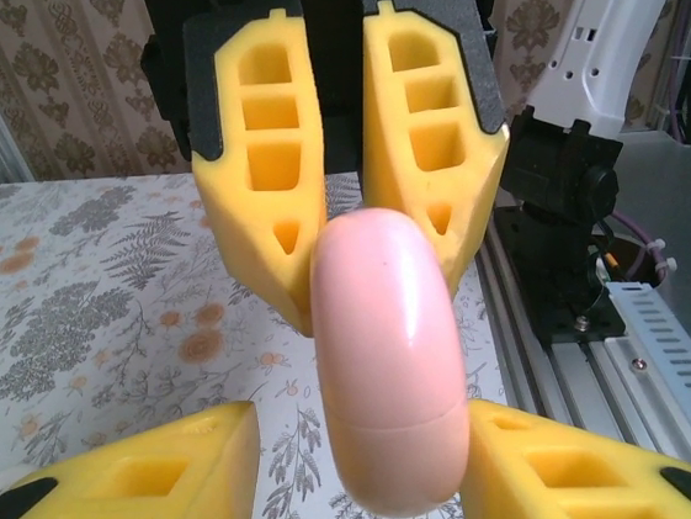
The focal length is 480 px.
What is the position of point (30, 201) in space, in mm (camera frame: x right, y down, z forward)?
(-464, -85, 698)

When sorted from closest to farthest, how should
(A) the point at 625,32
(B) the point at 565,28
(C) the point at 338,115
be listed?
1. (C) the point at 338,115
2. (A) the point at 625,32
3. (B) the point at 565,28

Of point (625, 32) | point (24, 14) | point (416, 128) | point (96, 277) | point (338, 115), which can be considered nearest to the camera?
point (416, 128)

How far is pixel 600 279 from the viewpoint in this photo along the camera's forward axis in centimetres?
44.0

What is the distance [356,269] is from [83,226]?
652 mm

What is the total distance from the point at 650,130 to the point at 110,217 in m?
0.773

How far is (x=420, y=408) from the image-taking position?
0.066 metres

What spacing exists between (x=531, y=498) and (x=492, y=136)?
0.065m

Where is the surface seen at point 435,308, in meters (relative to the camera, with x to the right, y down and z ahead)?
(0.013, 0.007, 0.071)

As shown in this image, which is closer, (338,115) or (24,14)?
(338,115)

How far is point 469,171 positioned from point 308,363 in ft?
1.094

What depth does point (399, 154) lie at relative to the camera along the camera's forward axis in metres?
0.093

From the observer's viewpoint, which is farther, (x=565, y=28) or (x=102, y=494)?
(x=565, y=28)

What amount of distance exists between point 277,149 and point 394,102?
0.026 meters

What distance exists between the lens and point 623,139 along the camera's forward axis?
2.217ft

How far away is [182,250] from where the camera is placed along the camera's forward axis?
0.554 m

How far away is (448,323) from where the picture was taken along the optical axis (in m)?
0.072

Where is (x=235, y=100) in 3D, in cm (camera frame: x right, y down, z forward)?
(-2.2, -3.2, 9.5)

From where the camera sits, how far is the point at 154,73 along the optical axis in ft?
0.433

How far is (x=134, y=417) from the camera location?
1.238ft

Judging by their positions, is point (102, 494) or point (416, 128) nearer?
point (102, 494)

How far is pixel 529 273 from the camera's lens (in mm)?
451
